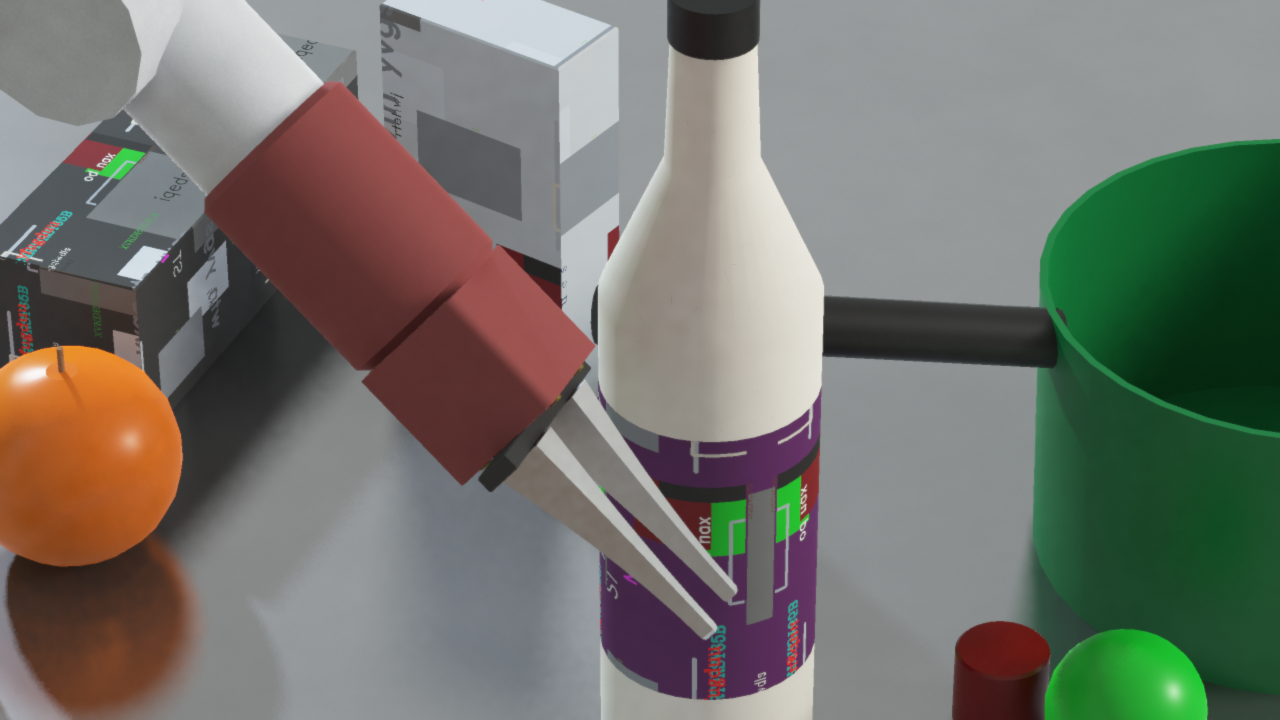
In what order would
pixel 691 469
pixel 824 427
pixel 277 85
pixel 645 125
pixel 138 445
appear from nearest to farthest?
pixel 277 85, pixel 691 469, pixel 138 445, pixel 824 427, pixel 645 125

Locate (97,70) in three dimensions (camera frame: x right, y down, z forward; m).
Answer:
(-0.166, -0.089, 1.380)

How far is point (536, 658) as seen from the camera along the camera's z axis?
1645 mm

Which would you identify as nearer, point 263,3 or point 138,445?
point 138,445

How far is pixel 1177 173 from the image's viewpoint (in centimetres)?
171.7

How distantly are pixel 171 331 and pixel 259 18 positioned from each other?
368 mm

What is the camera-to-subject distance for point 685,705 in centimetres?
156.4

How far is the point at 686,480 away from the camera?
4.951 feet

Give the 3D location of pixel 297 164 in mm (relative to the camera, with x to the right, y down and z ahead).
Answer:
(-105, -60, 1384)

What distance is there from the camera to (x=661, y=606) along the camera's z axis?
5.062 ft

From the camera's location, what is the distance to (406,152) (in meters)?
1.41

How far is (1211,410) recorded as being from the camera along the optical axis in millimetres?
1767

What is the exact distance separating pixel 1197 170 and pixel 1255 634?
202 millimetres

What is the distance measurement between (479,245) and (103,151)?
1.420ft

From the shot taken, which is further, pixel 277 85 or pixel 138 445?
pixel 138 445

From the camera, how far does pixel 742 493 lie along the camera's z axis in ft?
4.96

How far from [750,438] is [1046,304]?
0.17 metres
